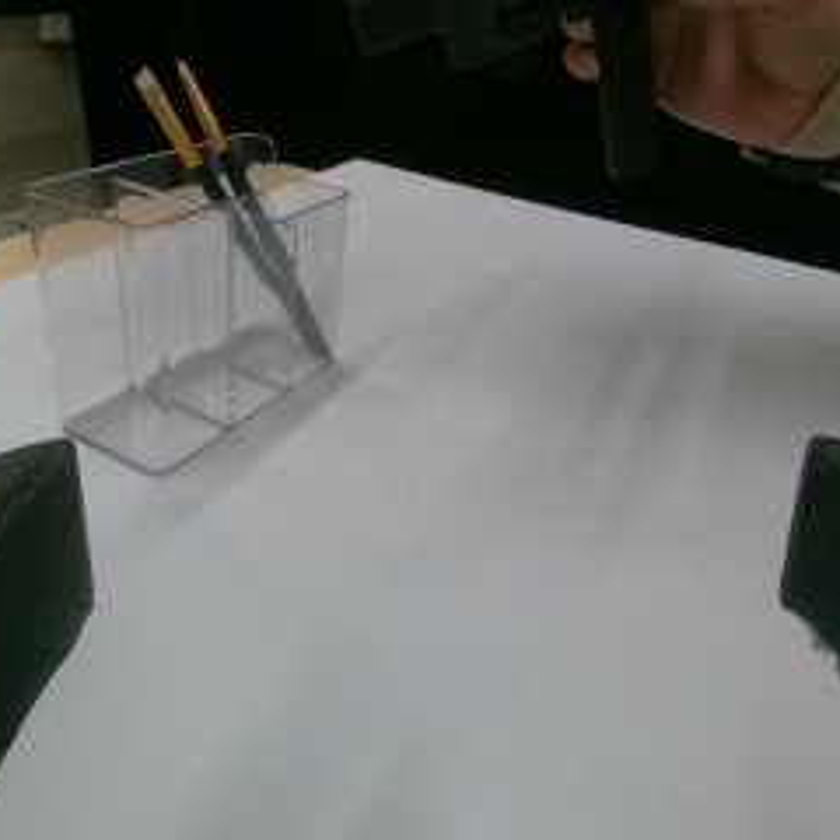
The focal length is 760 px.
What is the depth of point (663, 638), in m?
0.245
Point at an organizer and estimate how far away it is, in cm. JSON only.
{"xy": [190, 285], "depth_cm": 26.6}
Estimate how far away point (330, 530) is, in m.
0.276
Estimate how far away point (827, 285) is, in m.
0.531
